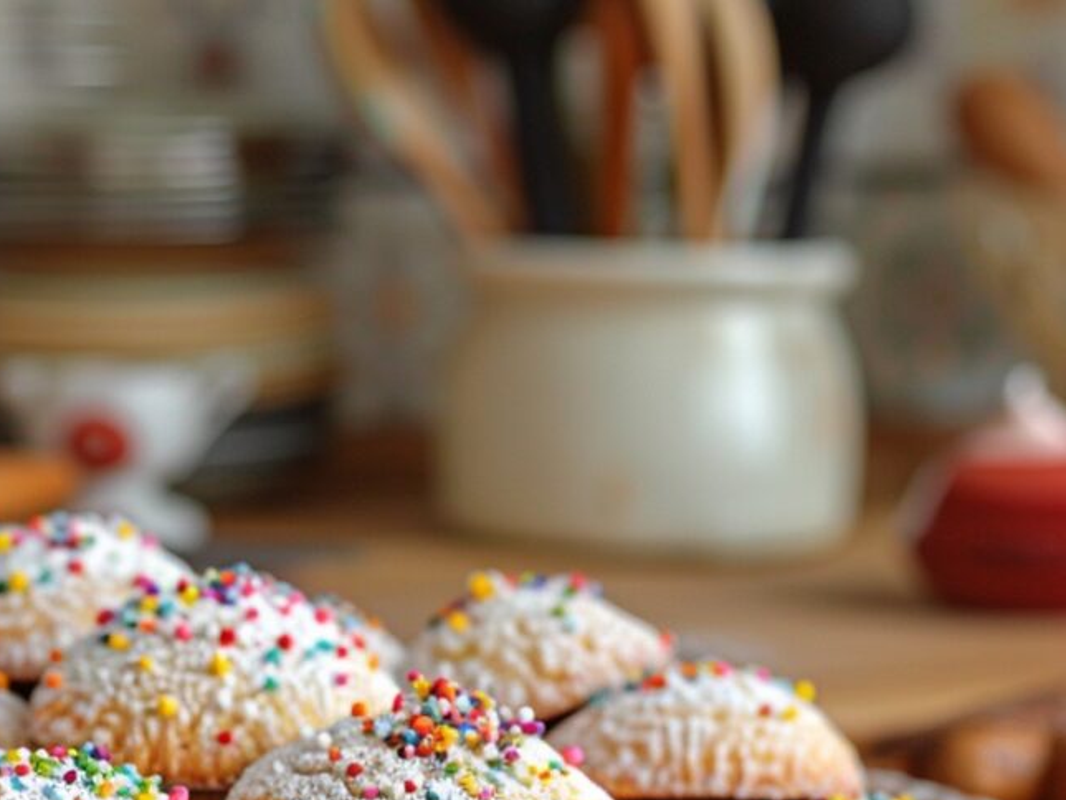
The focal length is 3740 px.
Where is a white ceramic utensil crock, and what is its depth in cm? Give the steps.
Location: (656, 399)
Edge pixels: (447, 395), (860, 399)
Span in the image = sqrt((860 - 447)**2 + (399 - 395)**2) = 413 px
Real span ~ 11.7 cm
Depth = focal length * real span / span in the image = 3740 * 11.7 / 413 = 106.0 cm
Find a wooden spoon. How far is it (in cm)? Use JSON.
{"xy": [1022, 136], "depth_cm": 111.9}
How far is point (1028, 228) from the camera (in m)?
1.12
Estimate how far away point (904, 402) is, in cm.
127.4
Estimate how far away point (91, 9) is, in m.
1.15
